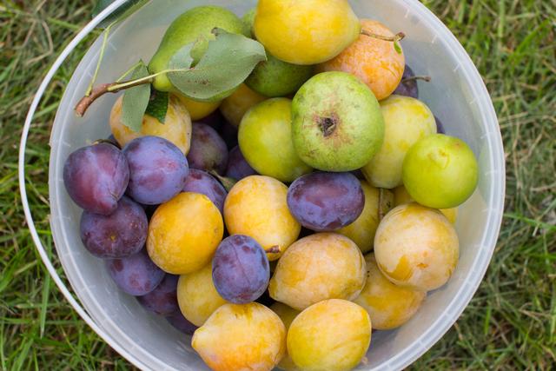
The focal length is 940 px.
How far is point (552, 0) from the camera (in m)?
0.671
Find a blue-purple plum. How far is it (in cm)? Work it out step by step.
Location: (326, 200)
Edge pixels: (287, 202), (364, 198)
Size in pixels = sqrt((364 - 287)^2 + (202 - 198)^2) = 77 px
True size ≈ 4.1 cm
Depth = focal length * true size / size in pixels = 940 * 4.1 / 77 = 50.1 cm
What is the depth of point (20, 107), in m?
0.657
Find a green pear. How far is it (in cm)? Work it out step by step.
Location: (189, 34)
Edge pixels: (150, 72), (227, 9)
Size in pixels = sqrt((227 - 150)^2 + (72 - 9)^2) = 99 px
True size ≈ 5.5 cm
Depth = focal length * true size / size in pixels = 940 * 5.5 / 99 = 52.2 cm
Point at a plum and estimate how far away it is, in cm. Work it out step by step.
Location: (318, 271)
Edge pixels: (268, 288), (362, 256)
Size in pixels = sqrt((362 - 268)^2 + (288 - 256)^2) = 99 px
True size ≈ 5.3 cm
Depth = focal length * true size / size in pixels = 940 * 5.3 / 99 = 50.3 cm
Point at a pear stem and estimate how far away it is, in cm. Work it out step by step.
Location: (116, 89)
Edge pixels: (76, 105), (190, 69)
Size in pixels = sqrt((190 - 76)^2 + (105 - 69)^2) = 120 px
True size ≈ 6.2 cm
Depth = focal length * true size / size in pixels = 940 * 6.2 / 120 = 48.6 cm
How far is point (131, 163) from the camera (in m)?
0.494
